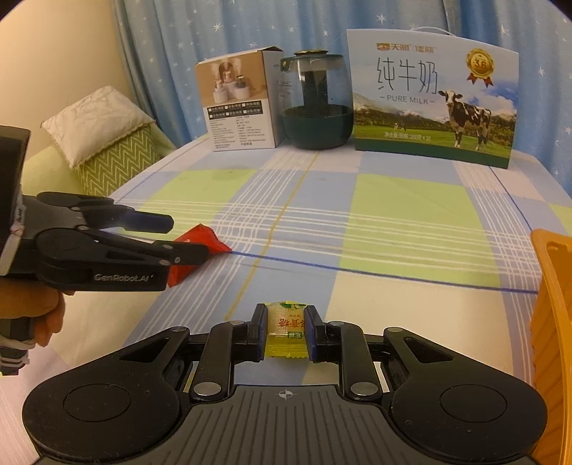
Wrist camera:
Of the surface at column 454, row 105 and the surface at column 312, row 105, the one nearer the lens is the surface at column 454, row 105.
The surface at column 496, row 357 and the surface at column 456, row 275 differ in depth, and the closer of them is the surface at column 496, row 357.
The surface at column 374, row 210 is at a depth of 27.1 cm.
Along the optical axis, the surface at column 174, row 174 is offset behind the surface at column 511, row 264 by 25.2 cm.
Straight-line distance, the surface at column 374, row 210 to the surface at column 174, row 174: 34.3 cm.
